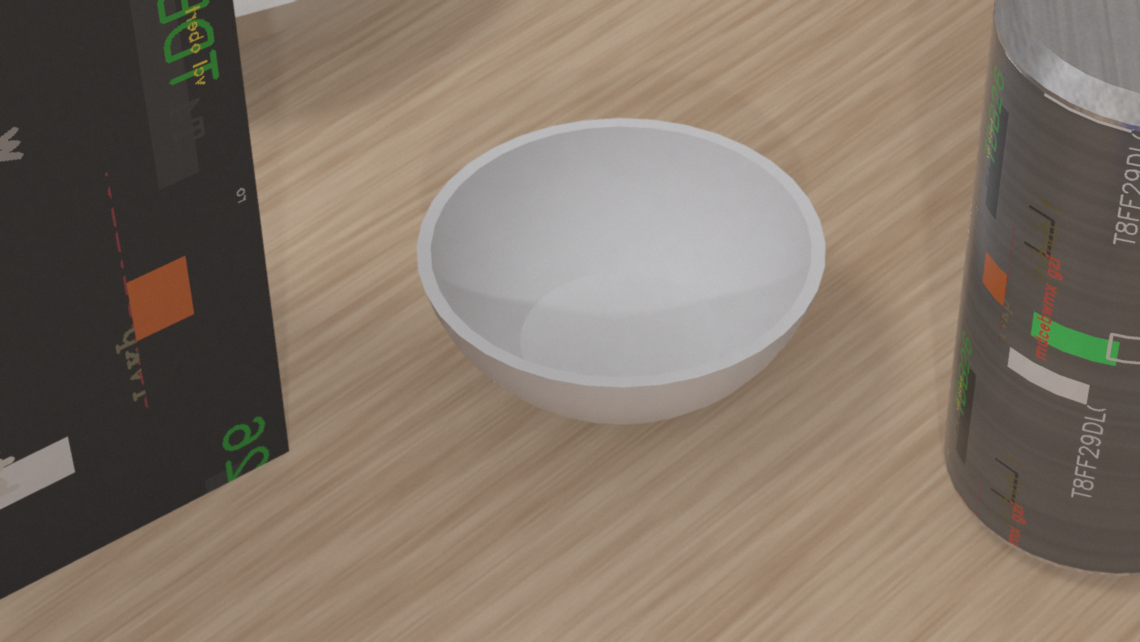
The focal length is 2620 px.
Is the separation between the bowl seen at (620,266) and the camera under 20 inches?
Answer: No
How much larger is the depth of the point at (589,477) than that of the point at (1108,264) in inches?
Answer: 3.2 inches
I want to know how far the point at (1063,402) is from the camera. (in inches)
Answer: 19.8 inches
Of the two, the point at (251,110) and the point at (1010,173), which is closest to the camera?
Answer: The point at (1010,173)
Find the distance between the point at (1025,586) and the camera. (in inches)
Answer: 21.0 inches
How far off is the point at (955,260) from whoever took this picture in inches?
Answer: 23.9 inches
Can you measure the point at (1063,402) to the bowl seen at (620,266) in inches?
Answer: 5.2 inches
